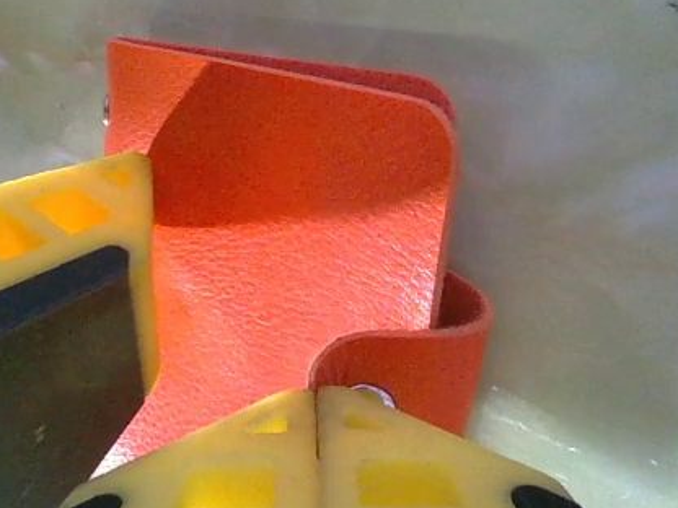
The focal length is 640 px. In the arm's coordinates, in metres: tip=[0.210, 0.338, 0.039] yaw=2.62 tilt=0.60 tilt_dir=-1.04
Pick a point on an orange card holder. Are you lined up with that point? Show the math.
Orange card holder: pixel (305, 173)
Where the gripper would land, going straight down: (389, 352)
Gap right in the picture ≈ -0.009 m
Gap up in the picture ≈ 0.034 m
Picture right, in the arm's axes = (cos(yaw), sin(yaw)) = (cos(2.62), sin(2.62)) = (-0.867, 0.498)
Picture up, in the arm's axes = (-sin(yaw), cos(yaw)) = (-0.498, -0.867)
Move = gap right * picture right + gap up * picture up = -0.009 * (-0.867, 0.498) + 0.034 * (-0.498, -0.867) = (-0.009, -0.034) m
Goal = tip + move = (0.210, 0.338) + (-0.009, -0.034) = (0.201, 0.304) m
Distance to move = sqrt((-0.009)^2 + (-0.034)^2) = 0.035 m
Lined up (within 0.02 m)? 0.035 >= 0.02, so no
